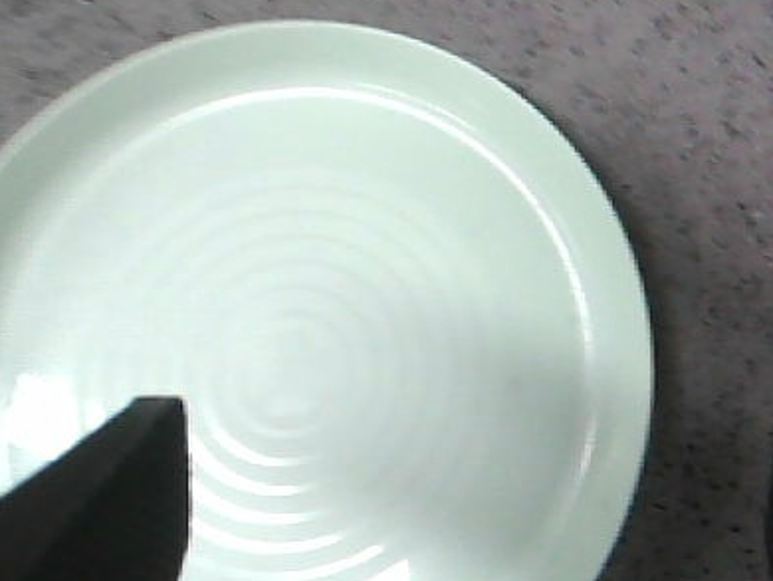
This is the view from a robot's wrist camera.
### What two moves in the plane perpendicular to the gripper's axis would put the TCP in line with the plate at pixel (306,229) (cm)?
5 centimetres to the left, 3 centimetres down

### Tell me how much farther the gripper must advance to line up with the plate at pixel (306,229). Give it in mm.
About 154 millimetres

